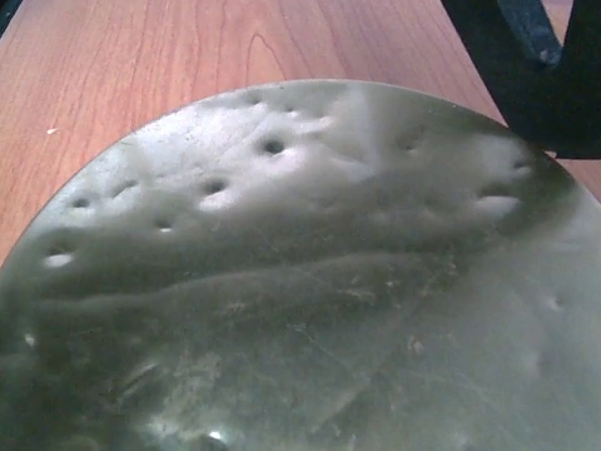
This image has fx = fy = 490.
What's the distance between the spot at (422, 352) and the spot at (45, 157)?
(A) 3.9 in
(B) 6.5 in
(B)
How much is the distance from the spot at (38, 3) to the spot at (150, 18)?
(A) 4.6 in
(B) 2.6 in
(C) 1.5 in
(B)
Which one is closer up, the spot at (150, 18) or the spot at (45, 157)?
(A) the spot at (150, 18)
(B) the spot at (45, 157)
(B)
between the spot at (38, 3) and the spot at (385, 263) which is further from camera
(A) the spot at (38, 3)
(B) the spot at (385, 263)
(A)
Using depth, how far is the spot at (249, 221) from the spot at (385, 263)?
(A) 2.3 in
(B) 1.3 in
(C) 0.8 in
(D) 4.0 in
(C)
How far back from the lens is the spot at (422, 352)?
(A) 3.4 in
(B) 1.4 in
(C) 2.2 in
(C)
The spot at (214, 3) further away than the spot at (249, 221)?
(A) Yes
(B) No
(A)
